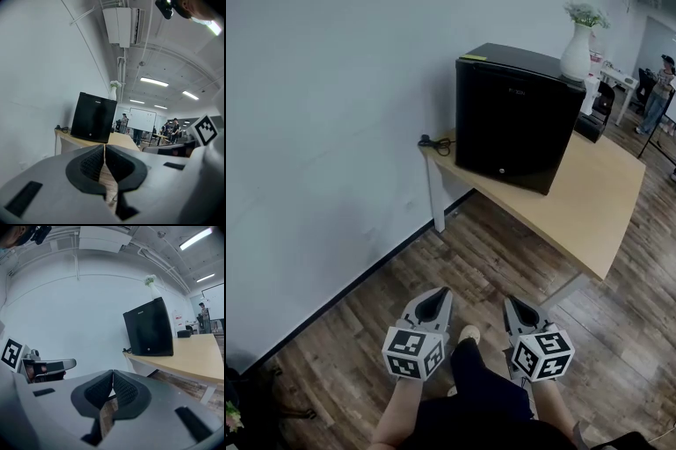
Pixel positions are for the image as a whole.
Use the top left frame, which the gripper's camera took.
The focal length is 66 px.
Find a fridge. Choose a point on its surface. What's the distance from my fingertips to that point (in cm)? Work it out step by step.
Where the fingertips would meet: pixel (108, 142), depth ≈ 11.0 cm
Fridge: pixel (93, 123), depth ≈ 67.3 cm
Ahead = object depth − fingertip depth = 67.3 − 11.0 = 56.3 cm
Right of the fingertips ≈ -11.6 cm
Down from the fingertips ≈ 6.6 cm
Distance = √(ahead² + right² + down²) = √(56.3² + (-11.6)² + 6.6²) = 57.9 cm
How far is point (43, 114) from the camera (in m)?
0.523
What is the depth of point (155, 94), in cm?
457.1
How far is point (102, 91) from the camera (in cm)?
213.3
